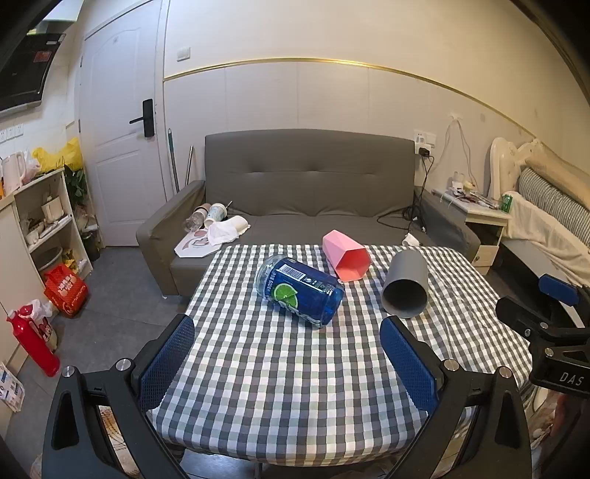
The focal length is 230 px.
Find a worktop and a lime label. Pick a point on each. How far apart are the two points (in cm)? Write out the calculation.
Worktop: at (288, 398), depth ~ 20.5 cm
Lime label: at (301, 295), depth ~ 27.7 cm
Difference across the image ~ 10.3 cm
Depth difference = 27.7 - 20.5 = 7.2 cm
Total distance = sqrt(difference across the image**2 + depth difference**2) = sqrt(10.3**2 + 7.2**2) = 12.6 cm
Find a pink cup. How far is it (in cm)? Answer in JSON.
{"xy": [347, 260], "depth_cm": 39.0}
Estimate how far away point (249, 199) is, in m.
1.160
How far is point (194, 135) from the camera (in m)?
1.118
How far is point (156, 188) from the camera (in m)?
1.286
